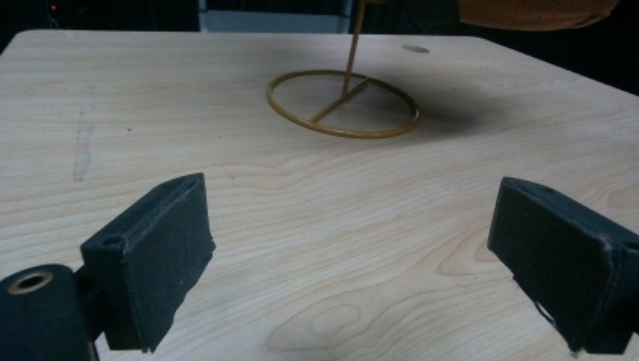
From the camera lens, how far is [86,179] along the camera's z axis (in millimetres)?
203

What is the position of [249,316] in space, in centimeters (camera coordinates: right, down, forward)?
(-3.1, 6.0, 14.4)

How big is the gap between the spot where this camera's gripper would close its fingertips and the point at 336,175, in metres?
0.125

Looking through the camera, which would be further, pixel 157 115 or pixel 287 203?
pixel 157 115

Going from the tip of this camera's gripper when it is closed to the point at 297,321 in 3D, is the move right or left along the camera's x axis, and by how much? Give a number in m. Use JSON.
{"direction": "left", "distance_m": 0.019}

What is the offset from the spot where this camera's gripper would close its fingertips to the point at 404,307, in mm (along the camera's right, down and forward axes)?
(31, 54, 43)

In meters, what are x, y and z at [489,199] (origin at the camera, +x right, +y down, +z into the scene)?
(0.123, 0.013, 0.237)

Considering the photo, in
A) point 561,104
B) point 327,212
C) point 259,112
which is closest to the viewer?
point 327,212

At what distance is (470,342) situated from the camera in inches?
5.77

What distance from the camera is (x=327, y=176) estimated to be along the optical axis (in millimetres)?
235

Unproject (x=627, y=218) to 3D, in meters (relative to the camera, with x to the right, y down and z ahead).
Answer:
(0.226, 0.028, 0.238)

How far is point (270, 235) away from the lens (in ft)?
0.603

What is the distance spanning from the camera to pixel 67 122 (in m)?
0.253

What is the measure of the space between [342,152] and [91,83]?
0.254 m

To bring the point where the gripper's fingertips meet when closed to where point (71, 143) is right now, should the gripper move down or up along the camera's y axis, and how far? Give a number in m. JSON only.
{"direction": "up", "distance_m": 0.034}

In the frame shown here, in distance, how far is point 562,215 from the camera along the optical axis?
69 mm

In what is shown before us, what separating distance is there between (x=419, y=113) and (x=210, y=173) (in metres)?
0.220

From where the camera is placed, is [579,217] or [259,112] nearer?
[579,217]

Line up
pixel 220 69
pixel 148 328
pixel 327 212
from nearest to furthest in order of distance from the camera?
1. pixel 148 328
2. pixel 327 212
3. pixel 220 69

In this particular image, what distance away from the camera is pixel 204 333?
136 millimetres

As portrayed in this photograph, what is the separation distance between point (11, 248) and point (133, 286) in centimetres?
15.0

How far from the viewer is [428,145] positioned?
29.3cm

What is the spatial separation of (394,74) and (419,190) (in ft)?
0.845

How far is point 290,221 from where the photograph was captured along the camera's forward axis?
0.194 metres

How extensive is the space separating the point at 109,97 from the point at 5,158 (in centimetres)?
10.5

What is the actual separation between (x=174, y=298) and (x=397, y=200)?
172 mm

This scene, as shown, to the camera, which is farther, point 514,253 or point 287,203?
point 287,203
